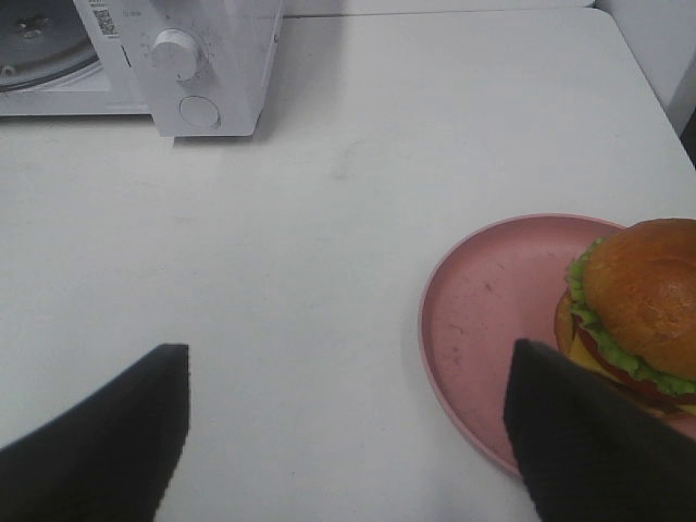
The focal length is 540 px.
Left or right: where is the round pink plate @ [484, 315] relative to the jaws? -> Going by the photo, right.
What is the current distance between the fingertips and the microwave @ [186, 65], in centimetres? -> My estimate: 39.2 cm.
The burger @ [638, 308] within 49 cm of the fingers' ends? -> yes
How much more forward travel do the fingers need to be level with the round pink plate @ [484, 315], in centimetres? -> 23.8 cm more.
